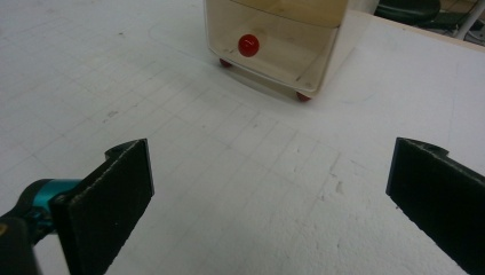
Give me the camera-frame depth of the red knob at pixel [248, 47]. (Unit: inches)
That's 7.7 in.
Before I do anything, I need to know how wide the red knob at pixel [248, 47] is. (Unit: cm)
Around 1.6 cm across.
